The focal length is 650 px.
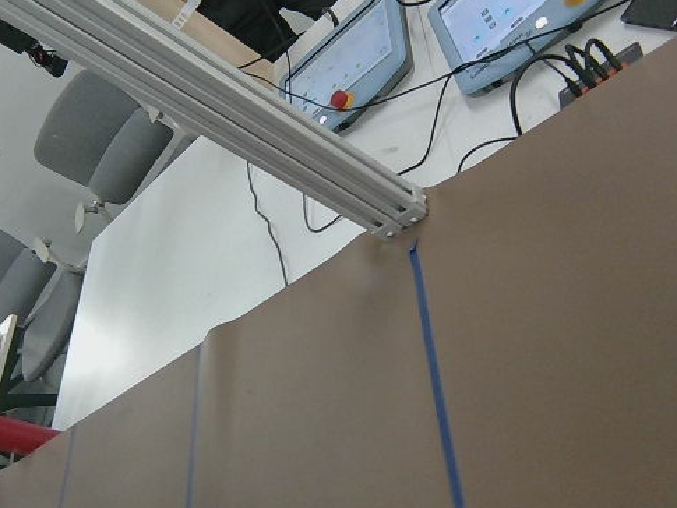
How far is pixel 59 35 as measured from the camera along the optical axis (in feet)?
1.554

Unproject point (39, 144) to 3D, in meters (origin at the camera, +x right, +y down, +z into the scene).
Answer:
(-1.146, -0.421, 2.406)

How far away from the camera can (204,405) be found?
33.61 inches

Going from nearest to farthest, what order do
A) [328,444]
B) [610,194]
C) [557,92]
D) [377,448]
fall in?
[610,194]
[377,448]
[328,444]
[557,92]

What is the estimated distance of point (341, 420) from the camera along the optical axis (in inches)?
25.79

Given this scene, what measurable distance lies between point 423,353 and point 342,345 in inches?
4.52

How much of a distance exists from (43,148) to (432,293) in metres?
2.210

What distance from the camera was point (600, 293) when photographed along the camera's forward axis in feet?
1.650

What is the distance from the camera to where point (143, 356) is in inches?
51.05

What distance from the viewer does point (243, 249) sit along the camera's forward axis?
1.156m

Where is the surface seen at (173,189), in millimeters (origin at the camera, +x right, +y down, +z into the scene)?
(-392, -155, 1515)

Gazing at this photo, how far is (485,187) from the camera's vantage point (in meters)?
0.630

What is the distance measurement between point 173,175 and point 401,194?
1.027 metres

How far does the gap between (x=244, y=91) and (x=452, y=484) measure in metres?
0.364

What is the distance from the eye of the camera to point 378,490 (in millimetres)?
587

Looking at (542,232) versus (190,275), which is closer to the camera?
(542,232)

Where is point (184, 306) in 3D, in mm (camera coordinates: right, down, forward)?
(-297, 102, 1238)

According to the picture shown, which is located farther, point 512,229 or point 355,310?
point 355,310

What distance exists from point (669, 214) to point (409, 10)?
26.53 inches

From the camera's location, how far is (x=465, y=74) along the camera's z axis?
0.835 m

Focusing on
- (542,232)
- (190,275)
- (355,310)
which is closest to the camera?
(542,232)

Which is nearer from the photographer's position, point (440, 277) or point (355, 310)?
point (440, 277)

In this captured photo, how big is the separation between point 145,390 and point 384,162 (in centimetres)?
50.8
